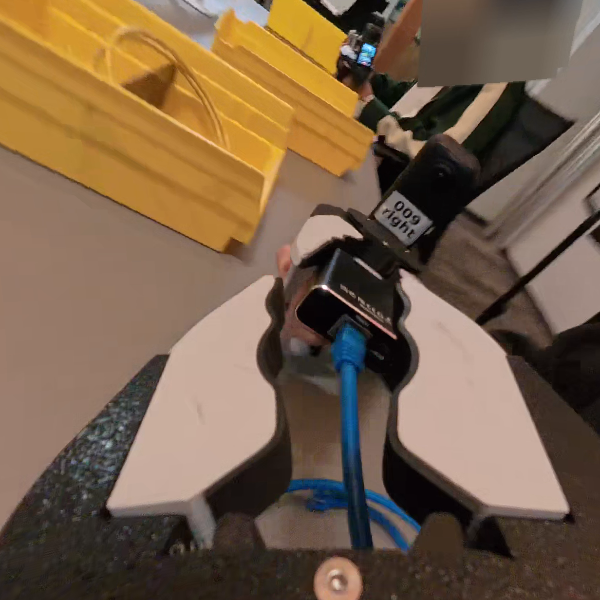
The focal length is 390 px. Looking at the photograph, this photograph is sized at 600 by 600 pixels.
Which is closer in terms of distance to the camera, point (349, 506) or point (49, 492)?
point (49, 492)

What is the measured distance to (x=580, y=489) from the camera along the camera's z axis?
0.189 feet

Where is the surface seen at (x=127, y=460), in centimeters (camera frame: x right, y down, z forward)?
(-2.9, 2.8, 7.1)

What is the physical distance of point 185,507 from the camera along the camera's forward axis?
6.2 cm

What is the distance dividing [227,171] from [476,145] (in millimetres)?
866

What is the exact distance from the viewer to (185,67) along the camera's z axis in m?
0.46

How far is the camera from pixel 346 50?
107.2 centimetres

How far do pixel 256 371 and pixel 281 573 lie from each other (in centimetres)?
4.4

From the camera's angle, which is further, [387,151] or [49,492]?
[387,151]

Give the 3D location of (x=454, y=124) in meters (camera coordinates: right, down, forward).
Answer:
(0.405, -0.445, 0.984)

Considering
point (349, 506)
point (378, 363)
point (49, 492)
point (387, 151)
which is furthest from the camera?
point (387, 151)

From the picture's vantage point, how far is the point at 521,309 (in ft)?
9.82

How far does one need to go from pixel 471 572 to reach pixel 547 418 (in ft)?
0.12

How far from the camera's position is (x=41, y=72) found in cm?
31.2

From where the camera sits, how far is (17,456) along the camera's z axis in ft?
0.70

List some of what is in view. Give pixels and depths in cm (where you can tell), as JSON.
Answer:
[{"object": "plugged-in blue ethernet cord", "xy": [351, 404]}, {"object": "grey table", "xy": [0, 328], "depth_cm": 25.6}]

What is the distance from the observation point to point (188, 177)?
350 millimetres

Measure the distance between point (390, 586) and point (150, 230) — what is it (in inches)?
14.78
